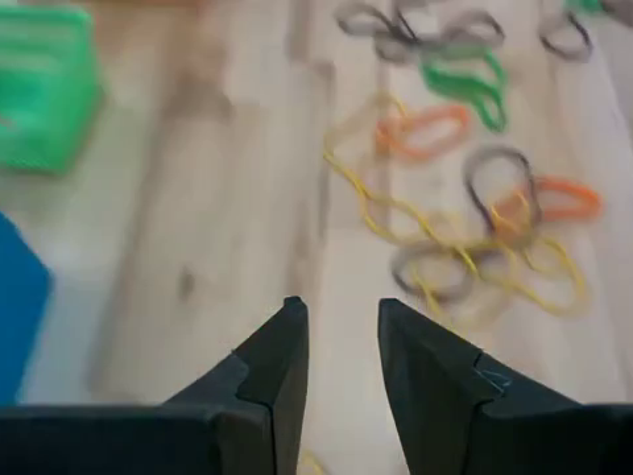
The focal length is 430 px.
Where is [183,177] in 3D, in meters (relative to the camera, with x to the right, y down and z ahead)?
(-0.094, -0.042, 0.299)

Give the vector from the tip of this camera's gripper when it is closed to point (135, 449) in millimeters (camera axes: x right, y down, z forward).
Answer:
(-22, -2, -75)

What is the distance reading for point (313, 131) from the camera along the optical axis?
319 millimetres

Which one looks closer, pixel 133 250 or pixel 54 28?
pixel 133 250

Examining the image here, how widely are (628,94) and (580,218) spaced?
5.15 inches

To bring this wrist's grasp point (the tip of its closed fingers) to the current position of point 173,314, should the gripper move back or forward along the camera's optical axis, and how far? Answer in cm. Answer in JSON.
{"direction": "forward", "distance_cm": 14.5}

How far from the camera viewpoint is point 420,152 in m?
0.31

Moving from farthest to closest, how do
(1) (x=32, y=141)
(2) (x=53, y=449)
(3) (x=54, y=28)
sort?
1. (3) (x=54, y=28)
2. (1) (x=32, y=141)
3. (2) (x=53, y=449)

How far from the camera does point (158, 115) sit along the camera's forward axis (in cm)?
32.4

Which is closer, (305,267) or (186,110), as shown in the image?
(305,267)

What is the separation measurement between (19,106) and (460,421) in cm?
38.6

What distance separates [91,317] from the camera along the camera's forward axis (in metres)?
0.25

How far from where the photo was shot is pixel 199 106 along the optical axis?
12.95 inches

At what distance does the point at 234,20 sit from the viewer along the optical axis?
0.37 meters

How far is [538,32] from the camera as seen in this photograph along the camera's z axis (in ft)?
1.21

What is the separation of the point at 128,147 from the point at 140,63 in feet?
0.28

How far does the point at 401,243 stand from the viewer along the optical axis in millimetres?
278

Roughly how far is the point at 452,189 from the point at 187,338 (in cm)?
19.9

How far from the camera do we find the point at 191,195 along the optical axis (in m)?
0.29

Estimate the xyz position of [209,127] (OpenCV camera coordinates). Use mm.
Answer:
(-81, -83, 320)

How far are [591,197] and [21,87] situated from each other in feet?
1.43

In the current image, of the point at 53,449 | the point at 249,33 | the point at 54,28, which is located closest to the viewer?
the point at 53,449

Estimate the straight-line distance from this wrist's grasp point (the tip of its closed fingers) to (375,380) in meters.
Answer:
0.14

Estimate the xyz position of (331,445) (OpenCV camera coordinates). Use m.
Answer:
(0.008, 0.110, 0.224)

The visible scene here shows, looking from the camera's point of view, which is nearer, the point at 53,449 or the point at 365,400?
the point at 53,449

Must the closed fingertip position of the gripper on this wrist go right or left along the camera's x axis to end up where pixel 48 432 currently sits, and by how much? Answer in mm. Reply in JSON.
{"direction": "left", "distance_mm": 30}

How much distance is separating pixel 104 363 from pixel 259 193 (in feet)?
0.47
